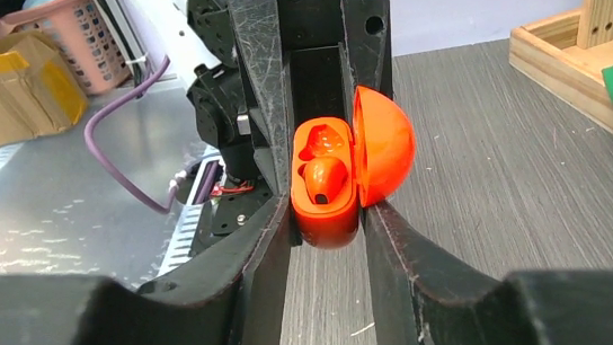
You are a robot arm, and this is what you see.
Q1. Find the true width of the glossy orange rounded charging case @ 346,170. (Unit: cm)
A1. 4.6 centimetres

